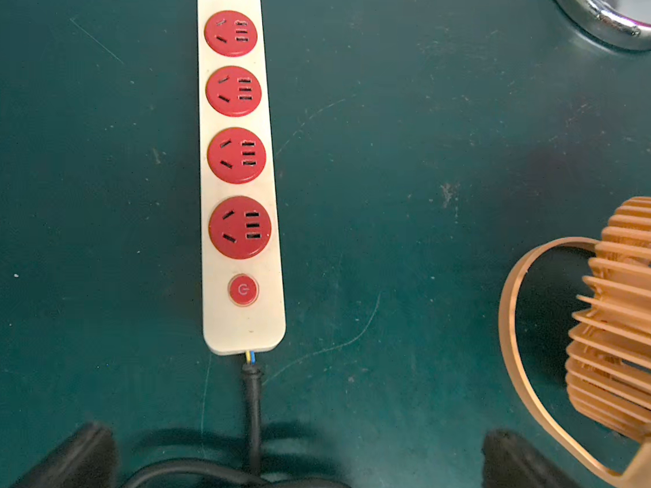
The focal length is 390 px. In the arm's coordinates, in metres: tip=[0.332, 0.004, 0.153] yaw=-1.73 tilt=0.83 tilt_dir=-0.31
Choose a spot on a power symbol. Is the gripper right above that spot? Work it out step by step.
Power symbol: pixel (244, 291)
Where the gripper would land: (262, 410)
Gap right in the picture ≈ -0.014 m
Gap up in the picture ≈ 0.060 m
Picture right, in the arm's axes = (cos(yaw), sin(yaw)) = (cos(-1.73), sin(-1.73)) = (-0.159, -0.987)
Picture up, in the arm's axes = (-sin(yaw), cos(yaw)) = (0.987, -0.159)
Move = gap right × picture right + gap up × picture up = -0.014 × (-0.159, -0.987) + 0.060 × (0.987, -0.159) = (0.061, 0.004) m
Target = tip + move = (0.332, 0.004) + (0.061, 0.004) = (0.393, 0.008) m
Distance to move = √(0.061² + 0.004²) = 0.061 m
Lined up (within 0.02 m)? 0.061 ≥ 0.02, so no
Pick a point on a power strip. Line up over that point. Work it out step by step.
Power strip: pixel (238, 164)
Where the gripper would land: (262, 410)
Gap right in the picture ≈ -0.020 m
Gap up in the picture ≈ 0.130 m
Picture right, in the arm's axes = (cos(yaw), sin(yaw)) = (cos(-1.73), sin(-1.73)) = (-0.159, -0.987)
Picture up, in the arm's axes = (-sin(yaw), cos(yaw)) = (0.987, -0.159)
Move = gap right × picture right + gap up × picture up = -0.020 × (-0.159, -0.987) + 0.130 × (0.987, -0.159) = (0.131, -0.001) m
Target = tip + move = (0.332, 0.004) + (0.131, -0.001) = (0.463, 0.003) m
Distance to move = √(0.131² + (-0.001)²) = 0.131 m
Already lined up (within 0.02 m)? 0.131 ≥ 0.02, so no
